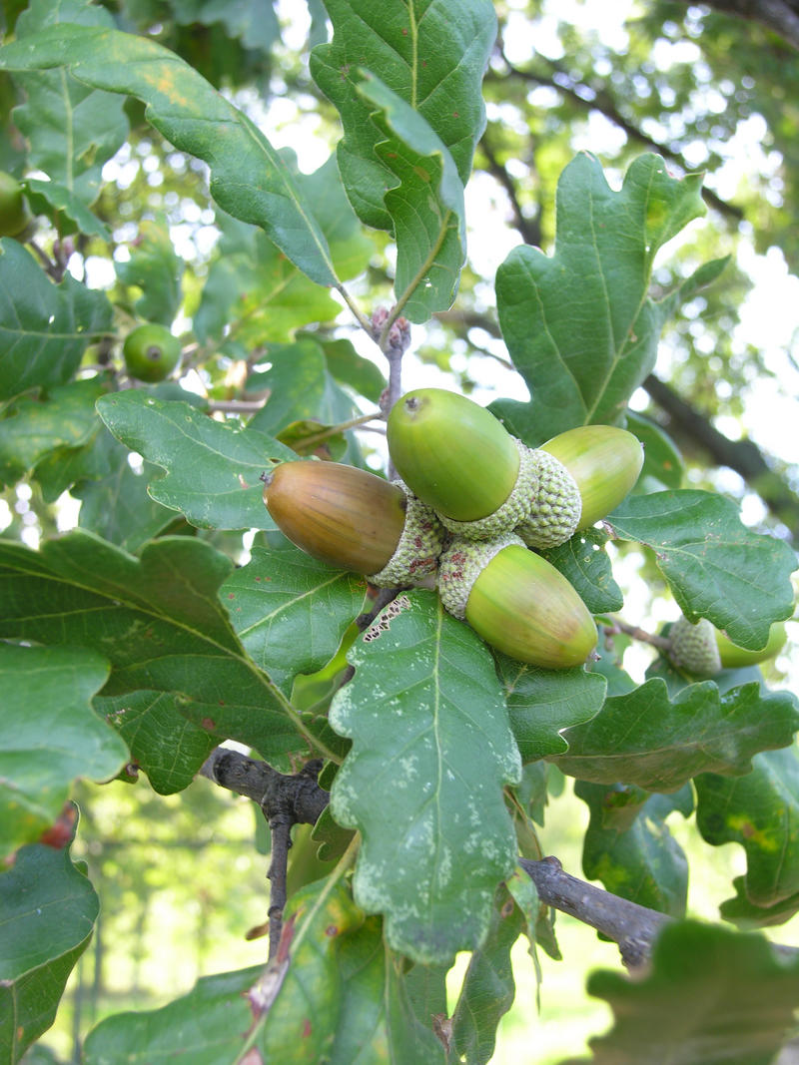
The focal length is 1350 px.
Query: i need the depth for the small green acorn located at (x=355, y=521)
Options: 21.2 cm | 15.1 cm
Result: 21.2 cm
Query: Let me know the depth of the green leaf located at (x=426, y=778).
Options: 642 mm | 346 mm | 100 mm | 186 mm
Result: 186 mm
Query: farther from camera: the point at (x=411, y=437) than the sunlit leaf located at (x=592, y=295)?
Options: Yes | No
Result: No
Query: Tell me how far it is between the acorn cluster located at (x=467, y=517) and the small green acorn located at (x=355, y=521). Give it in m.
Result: 0.018 m.
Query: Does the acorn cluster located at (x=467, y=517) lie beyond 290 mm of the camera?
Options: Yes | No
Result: No
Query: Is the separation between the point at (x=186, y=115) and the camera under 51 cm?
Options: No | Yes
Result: Yes
